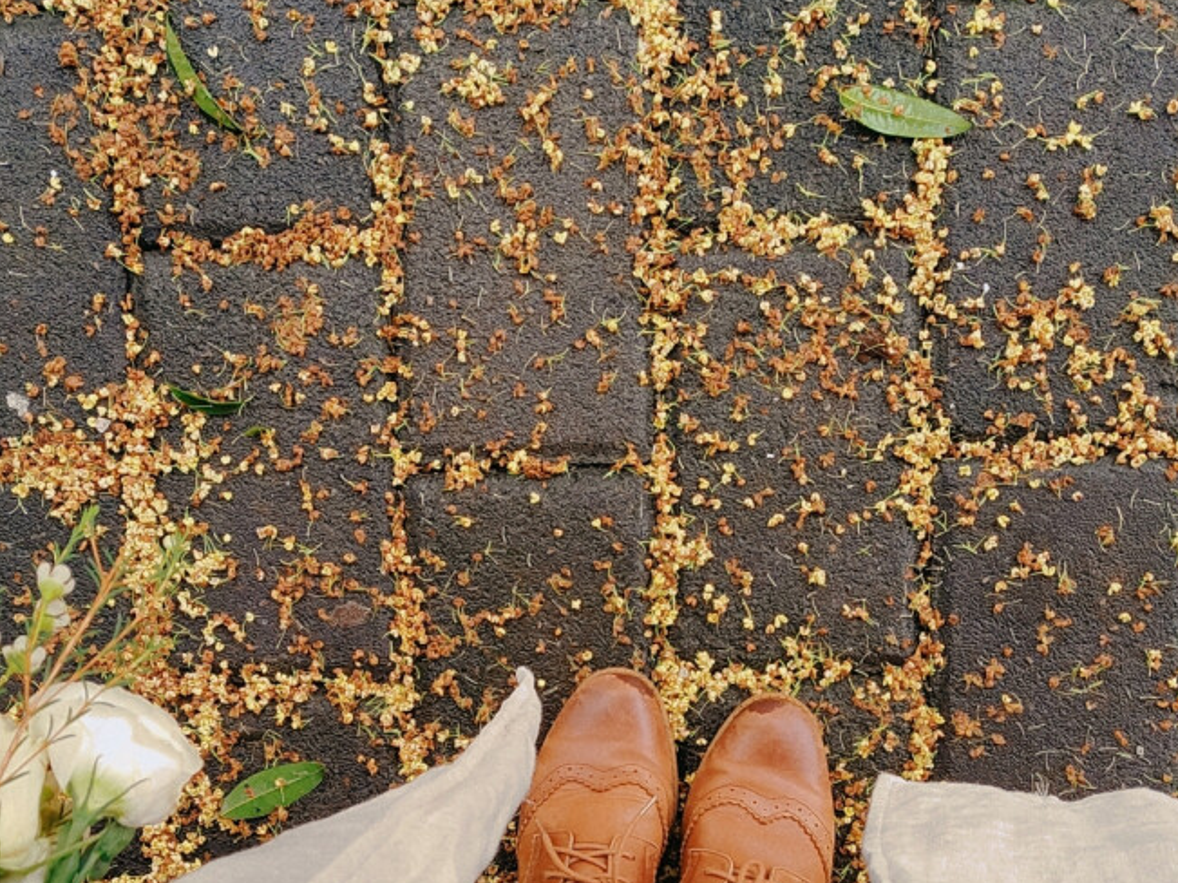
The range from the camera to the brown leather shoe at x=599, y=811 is 69.6 centimeters.
